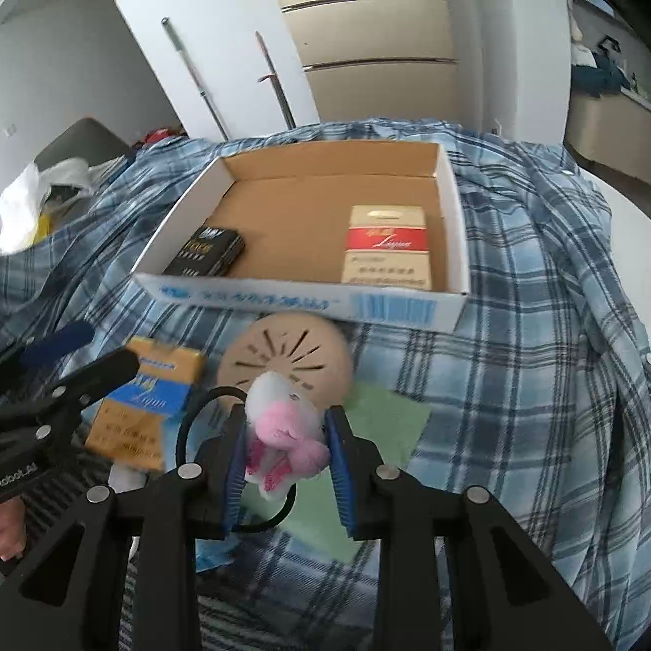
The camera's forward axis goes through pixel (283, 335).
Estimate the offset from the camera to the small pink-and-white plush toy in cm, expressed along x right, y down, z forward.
0.2, 3.9, 9.7
